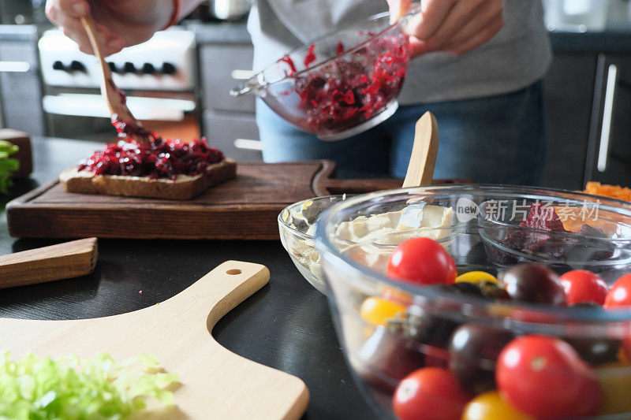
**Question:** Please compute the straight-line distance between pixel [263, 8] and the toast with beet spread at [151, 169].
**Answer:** 215 mm

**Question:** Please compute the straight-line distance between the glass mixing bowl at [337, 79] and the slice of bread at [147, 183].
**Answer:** 179 mm

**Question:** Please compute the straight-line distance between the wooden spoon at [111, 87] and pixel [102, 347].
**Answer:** 326 mm

